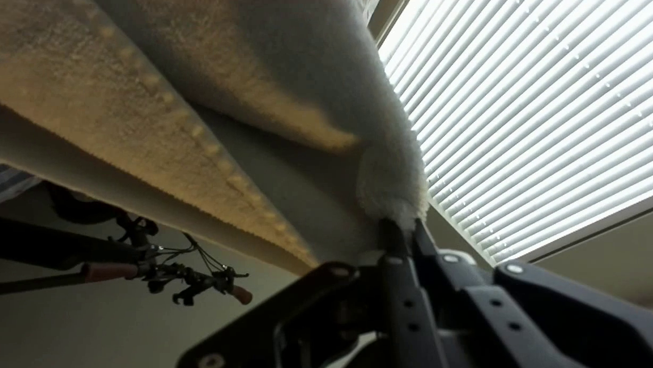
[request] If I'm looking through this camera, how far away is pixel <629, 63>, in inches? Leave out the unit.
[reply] 44.8
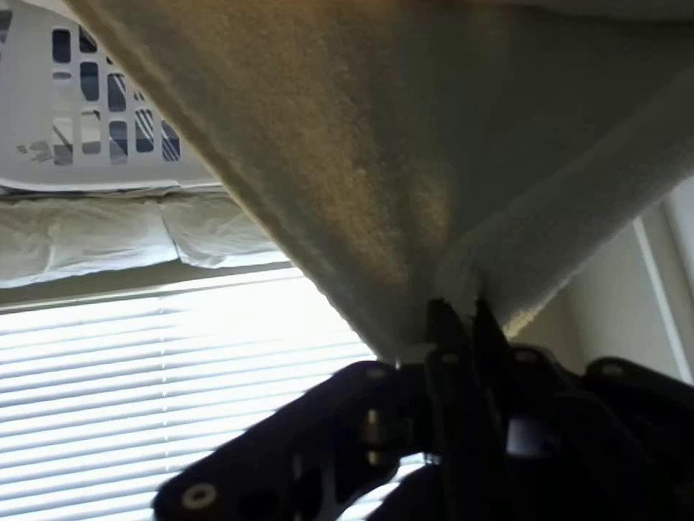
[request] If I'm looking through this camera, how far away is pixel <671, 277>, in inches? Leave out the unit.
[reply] 53.7
